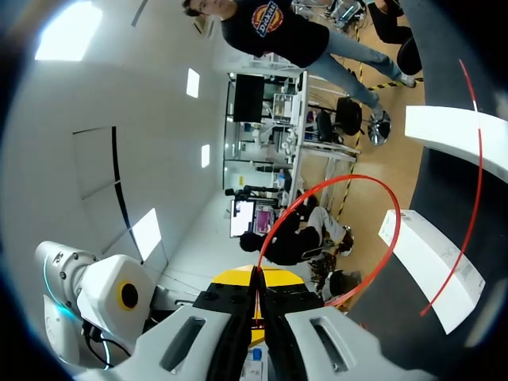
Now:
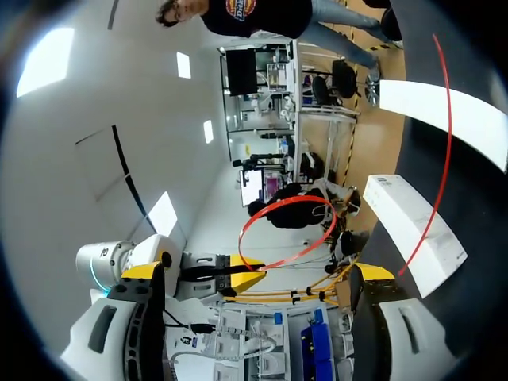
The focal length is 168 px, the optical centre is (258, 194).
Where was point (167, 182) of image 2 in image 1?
[156, 198]
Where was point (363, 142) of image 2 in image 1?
[361, 181]
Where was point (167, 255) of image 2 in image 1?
[131, 289]
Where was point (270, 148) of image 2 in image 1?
[264, 181]
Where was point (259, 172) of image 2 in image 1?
[251, 204]
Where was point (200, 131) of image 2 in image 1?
[197, 154]
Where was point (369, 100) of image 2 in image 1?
[371, 139]
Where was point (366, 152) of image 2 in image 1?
[363, 192]
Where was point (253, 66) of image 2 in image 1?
[260, 95]
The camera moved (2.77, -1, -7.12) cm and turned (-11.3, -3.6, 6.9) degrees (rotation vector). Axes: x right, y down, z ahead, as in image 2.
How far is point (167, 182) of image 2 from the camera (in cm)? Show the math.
In image 1: (156, 198)
Lens distortion: too large to triangulate
Depth by eye ≈ 243.9 cm
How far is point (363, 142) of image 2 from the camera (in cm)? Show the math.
In image 1: (361, 181)
Lens distortion: too large to triangulate
Depth by eye ≈ 152.0 cm
